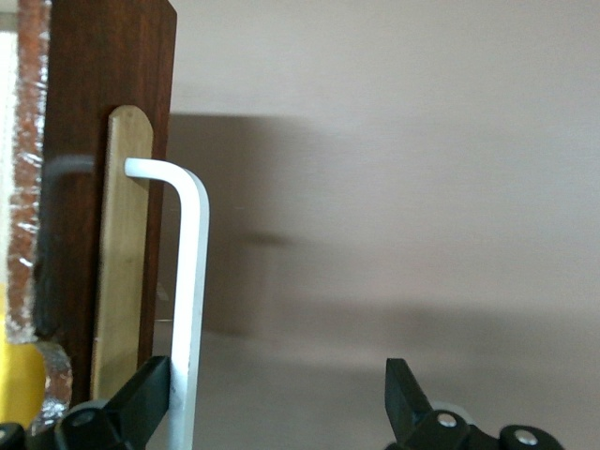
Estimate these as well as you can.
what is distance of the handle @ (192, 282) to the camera 14.2 centimetres
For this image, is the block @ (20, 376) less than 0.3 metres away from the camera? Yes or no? yes
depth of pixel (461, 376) 26.6 centimetres
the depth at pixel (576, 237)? 25.3 centimetres
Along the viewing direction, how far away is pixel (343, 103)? 27.3 centimetres
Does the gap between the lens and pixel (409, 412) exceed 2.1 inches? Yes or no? yes
